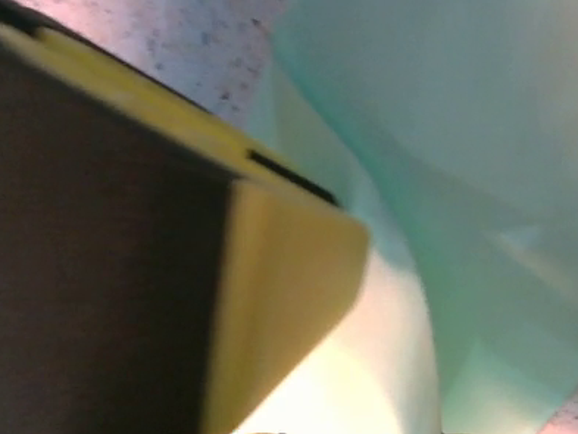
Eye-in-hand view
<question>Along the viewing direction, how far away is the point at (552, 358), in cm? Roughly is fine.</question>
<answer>The point at (552, 358) sits 10 cm from the camera.</answer>
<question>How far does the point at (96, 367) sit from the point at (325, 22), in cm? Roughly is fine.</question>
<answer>The segment joining the point at (325, 22) and the point at (96, 367) has a length of 9 cm.</answer>
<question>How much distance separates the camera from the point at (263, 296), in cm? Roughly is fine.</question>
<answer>From the lens, the point at (263, 296) is about 7 cm away.</answer>
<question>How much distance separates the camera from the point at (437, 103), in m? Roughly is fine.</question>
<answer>In this image, the depth of the point at (437, 103) is roughly 0.11 m.</answer>
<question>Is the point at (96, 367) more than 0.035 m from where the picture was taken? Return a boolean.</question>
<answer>True</answer>
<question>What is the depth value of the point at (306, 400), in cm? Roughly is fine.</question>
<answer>The distance from the camera to the point at (306, 400) is 14 cm.</answer>
